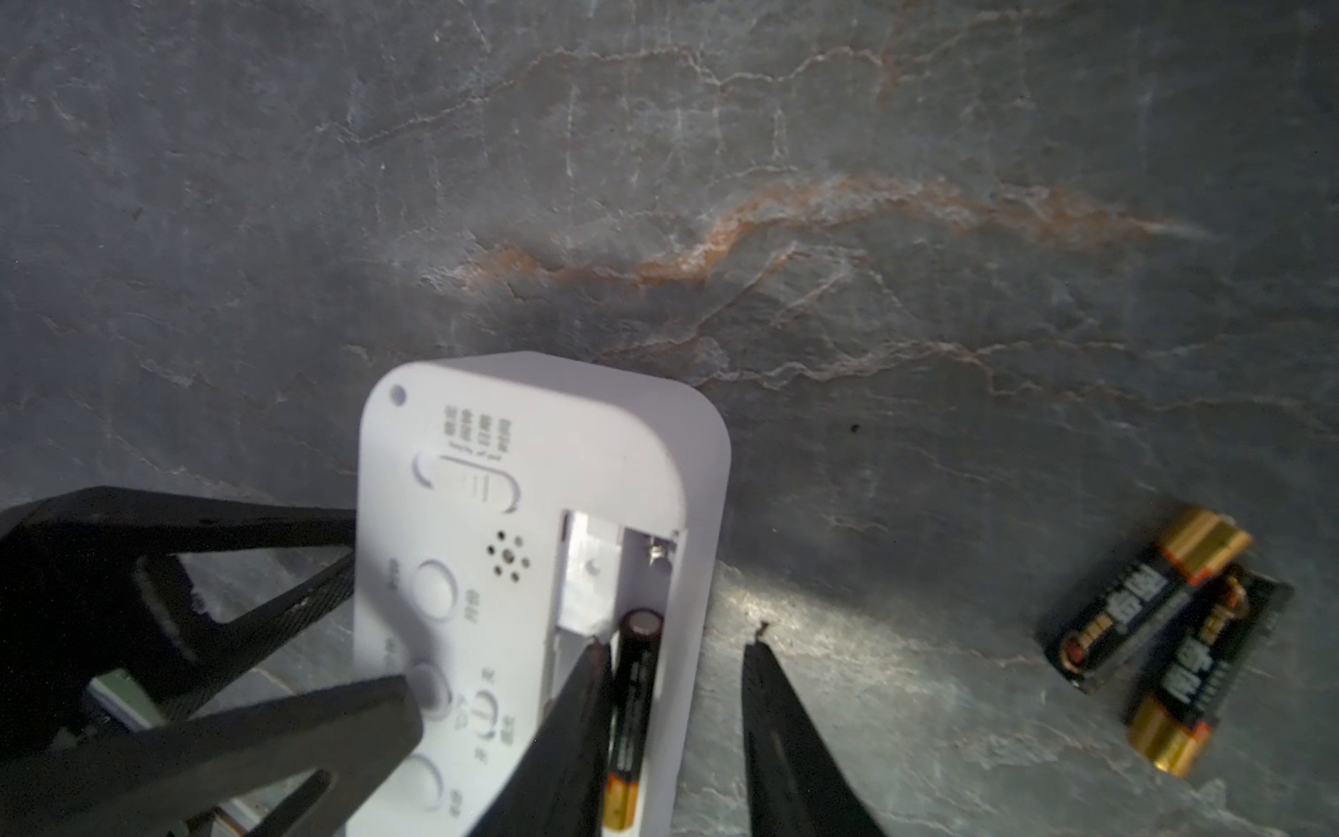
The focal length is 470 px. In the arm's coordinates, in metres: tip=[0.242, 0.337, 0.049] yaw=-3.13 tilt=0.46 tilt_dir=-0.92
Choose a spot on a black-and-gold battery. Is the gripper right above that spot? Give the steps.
Black-and-gold battery: pixel (639, 632)
Going straight down, the gripper lands at: (676, 674)
Offset right in the image ≈ -0.006 m
Offset up in the image ≈ 0.010 m
Image right, in the arm's axes = (cos(yaw), sin(yaw)) = (cos(-3.13), sin(-3.13)) = (-1.000, -0.012)
Image up, in the arm's axes = (-sin(yaw), cos(yaw)) = (0.012, -1.000)
Move = offset right × image right + offset up × image up = -0.006 × (-1.000, -0.012) + 0.010 × (0.012, -1.000) = (0.006, -0.010) m
New position = tip + move = (0.242, 0.337) + (0.006, -0.010) = (0.248, 0.327) m
Length of the move = √(0.006² + (-0.010)²) = 0.012 m
Lined up (within 0.02 m)? 0.012 < 0.02, so yes
